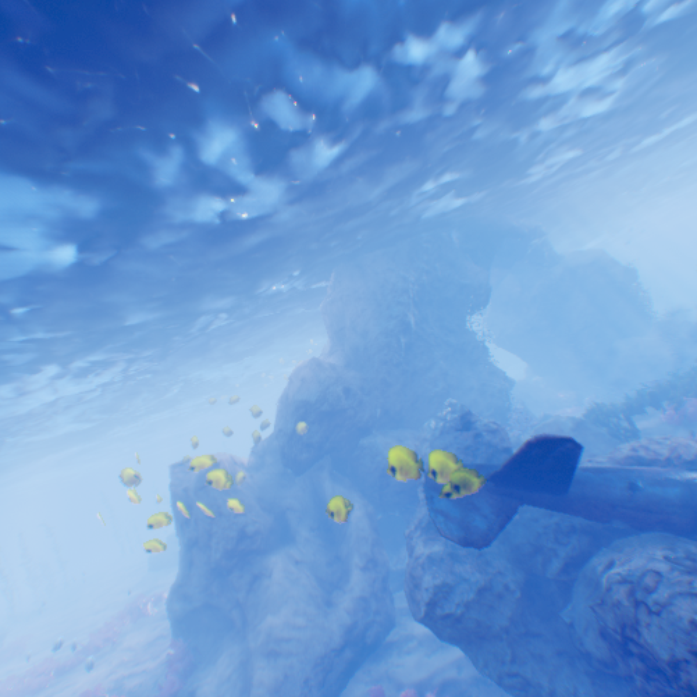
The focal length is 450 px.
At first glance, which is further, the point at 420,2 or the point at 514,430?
the point at 514,430

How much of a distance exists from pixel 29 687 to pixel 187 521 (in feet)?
37.3

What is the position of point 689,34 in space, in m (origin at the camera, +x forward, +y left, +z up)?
(14.82, -10.39, 9.68)

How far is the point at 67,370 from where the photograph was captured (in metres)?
19.6

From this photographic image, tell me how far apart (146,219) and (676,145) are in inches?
1172

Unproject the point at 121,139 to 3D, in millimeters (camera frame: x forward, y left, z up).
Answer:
(8456, 4496, 4117)

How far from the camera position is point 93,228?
10678mm

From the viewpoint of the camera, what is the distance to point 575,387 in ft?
112

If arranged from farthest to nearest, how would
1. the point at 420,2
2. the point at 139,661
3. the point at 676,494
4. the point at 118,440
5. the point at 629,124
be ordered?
the point at 118,440 > the point at 629,124 > the point at 139,661 > the point at 676,494 > the point at 420,2

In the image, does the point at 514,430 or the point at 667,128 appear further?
the point at 667,128

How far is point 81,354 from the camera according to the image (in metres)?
18.4

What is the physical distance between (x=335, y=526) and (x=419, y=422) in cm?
614

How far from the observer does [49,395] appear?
22.1 m

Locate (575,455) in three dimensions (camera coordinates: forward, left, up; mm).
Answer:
(8384, -4027, -1930)

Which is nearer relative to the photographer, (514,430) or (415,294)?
(514,430)

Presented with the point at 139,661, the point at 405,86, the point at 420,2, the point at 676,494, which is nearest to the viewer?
the point at 420,2

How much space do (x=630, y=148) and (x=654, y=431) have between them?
1534 cm

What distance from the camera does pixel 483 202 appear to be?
2208cm

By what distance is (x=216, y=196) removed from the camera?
11746 mm

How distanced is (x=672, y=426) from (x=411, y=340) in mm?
10056

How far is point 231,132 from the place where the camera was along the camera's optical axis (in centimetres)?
969

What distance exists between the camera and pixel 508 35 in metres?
10.9

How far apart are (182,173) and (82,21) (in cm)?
413
